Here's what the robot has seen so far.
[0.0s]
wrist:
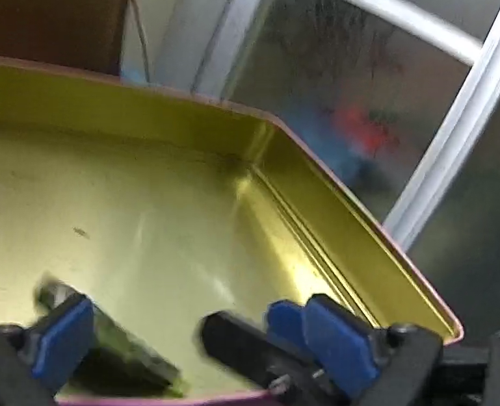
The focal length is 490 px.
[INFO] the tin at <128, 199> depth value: 38 centimetres
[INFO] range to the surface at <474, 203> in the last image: 45 centimetres
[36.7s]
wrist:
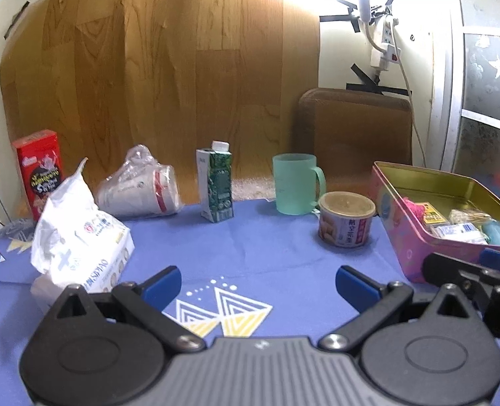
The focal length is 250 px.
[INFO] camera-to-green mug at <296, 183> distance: 41 centimetres
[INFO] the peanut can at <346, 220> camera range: 31 centimetres
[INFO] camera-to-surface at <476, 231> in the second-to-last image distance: 46 centimetres
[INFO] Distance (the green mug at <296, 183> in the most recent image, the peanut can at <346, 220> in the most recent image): 12 centimetres
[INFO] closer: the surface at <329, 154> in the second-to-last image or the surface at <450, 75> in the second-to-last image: the surface at <450, 75> in the second-to-last image
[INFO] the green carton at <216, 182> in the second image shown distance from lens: 39 centimetres
